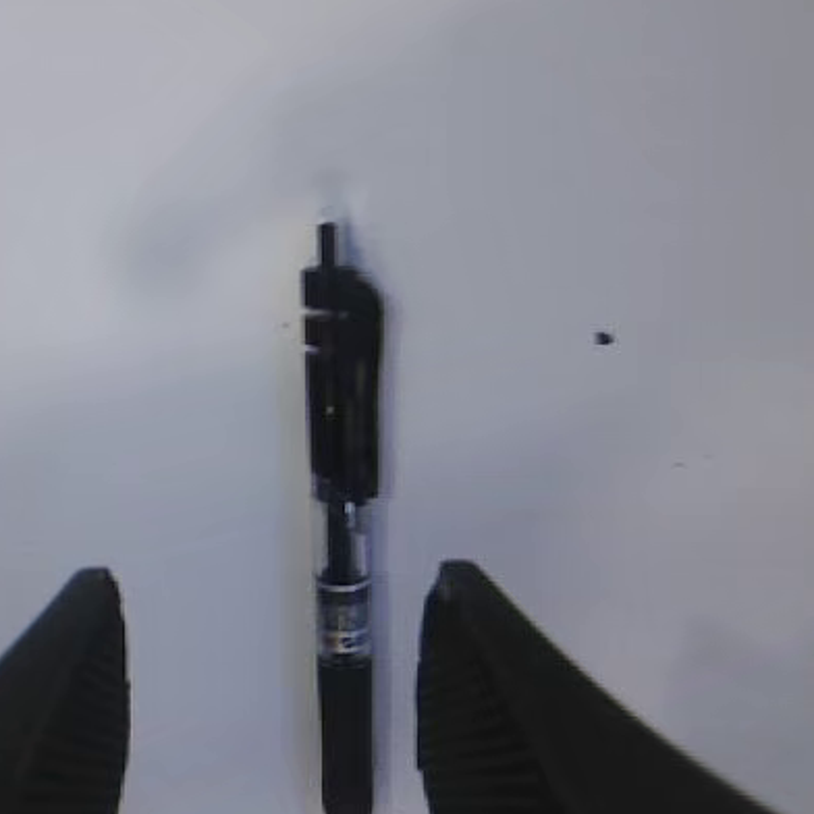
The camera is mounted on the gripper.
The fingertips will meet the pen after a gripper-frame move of 17 mm to the right, 4 mm up and 88 mm forward.
